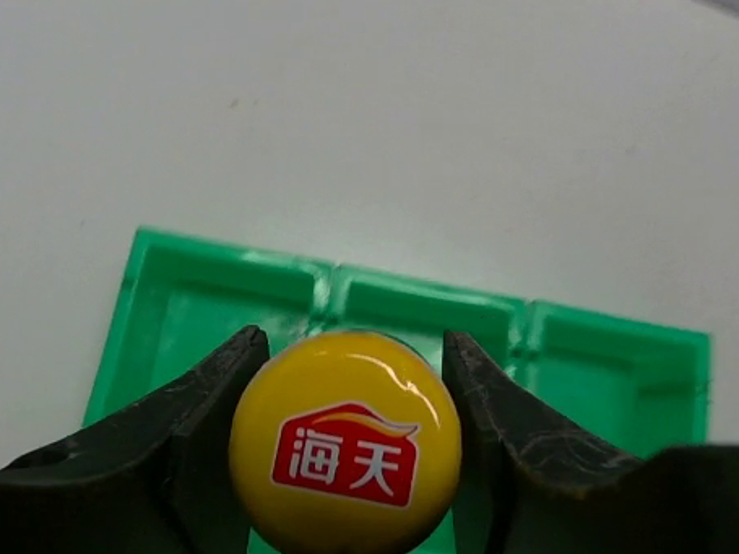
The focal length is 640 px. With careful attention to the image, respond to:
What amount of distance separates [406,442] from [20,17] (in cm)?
53.5

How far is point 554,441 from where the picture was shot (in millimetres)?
82

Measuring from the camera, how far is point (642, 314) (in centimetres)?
48.0

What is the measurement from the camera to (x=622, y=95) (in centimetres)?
52.4

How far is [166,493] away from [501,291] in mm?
413

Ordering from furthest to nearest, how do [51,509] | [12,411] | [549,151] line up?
[549,151]
[12,411]
[51,509]

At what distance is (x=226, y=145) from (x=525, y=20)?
0.272m

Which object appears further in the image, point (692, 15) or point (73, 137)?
point (692, 15)

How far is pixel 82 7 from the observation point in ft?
1.627

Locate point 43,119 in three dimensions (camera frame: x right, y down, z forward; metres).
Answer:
(-0.242, -0.117, 0.471)

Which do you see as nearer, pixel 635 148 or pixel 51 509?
pixel 51 509

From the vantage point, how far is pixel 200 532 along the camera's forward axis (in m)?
0.093

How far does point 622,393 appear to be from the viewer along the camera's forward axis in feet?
1.511

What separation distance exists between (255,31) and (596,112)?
28.4cm

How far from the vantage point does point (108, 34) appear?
492mm

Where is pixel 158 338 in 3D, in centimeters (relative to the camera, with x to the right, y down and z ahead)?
(-14.3, 4.2, 43.6)

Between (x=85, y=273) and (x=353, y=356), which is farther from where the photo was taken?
(x=85, y=273)

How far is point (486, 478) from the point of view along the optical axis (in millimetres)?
86

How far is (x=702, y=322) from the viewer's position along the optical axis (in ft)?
1.585

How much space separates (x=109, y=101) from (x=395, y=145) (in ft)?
0.716

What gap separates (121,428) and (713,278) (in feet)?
1.663

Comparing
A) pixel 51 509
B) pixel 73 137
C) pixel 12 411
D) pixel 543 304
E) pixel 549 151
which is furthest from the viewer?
pixel 549 151

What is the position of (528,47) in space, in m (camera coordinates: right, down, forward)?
(0.133, -0.191, 0.527)
